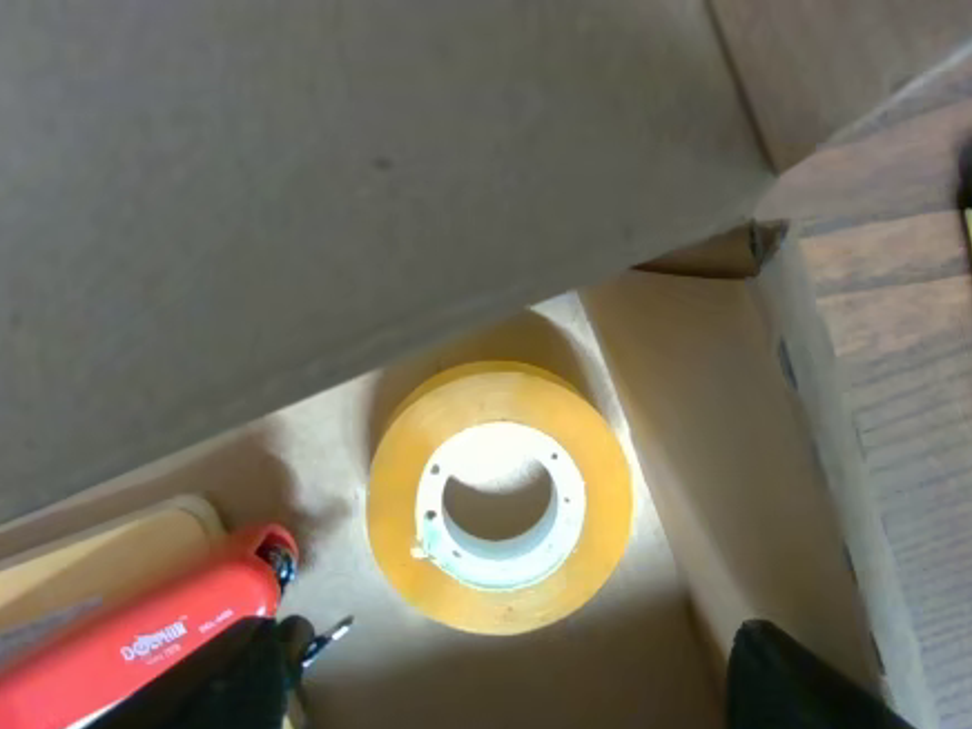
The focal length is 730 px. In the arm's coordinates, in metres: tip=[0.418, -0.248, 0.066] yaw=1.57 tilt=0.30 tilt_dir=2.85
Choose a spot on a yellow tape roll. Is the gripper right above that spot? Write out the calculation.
Yellow tape roll: at (487, 587)
Where the gripper would land: (470, 510)
Offset right in the image ≈ 0.003 m
Offset up in the image ≈ -0.014 m
Image right, in the arm's axes = (cos(yaw), sin(yaw)) = (cos(1.57), sin(1.57)) = (0.001, 1.000)
Image up, in the arm's axes = (-sin(yaw), cos(yaw)) = (-1.000, 0.001)
Move = offset right × image right + offset up × image up = 0.003 × (0.001, 1.000) + (-0.014) × (-1.000, 0.001) = (0.014, 0.003) m
New position = tip + move = (0.418, -0.248) + (0.014, 0.003) = (0.432, -0.245) m
Length of the move = √(0.014² + 0.003²) = 0.014 m
Lined up (within 0.02 m)? 0.014 < 0.02, so yes
